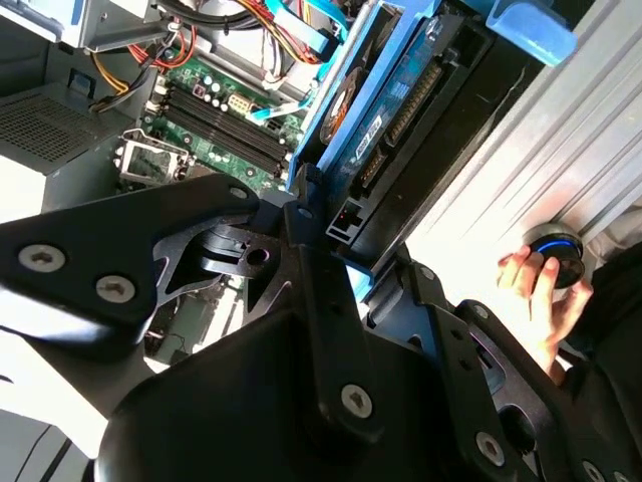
[INFO] depth offset the spot at (415, 232) relative to the spot at (162, 78) (inches): 3.8
[INFO] the spot at (405, 257) distance from viewpoint (inches): 5.3
[INFO] depth reading for the spot at (458, 257) (inches): 19.8
[INFO] camera range to the spot at (611, 110) (inches): 15.6
[INFO] depth at the spot at (615, 84) (inches): 15.1
[INFO] estimated 3D distance, the spot at (210, 298) to the spot at (611, 110) (inches): 19.2
[INFO] depth of the spot at (210, 298) (inches): 19.5
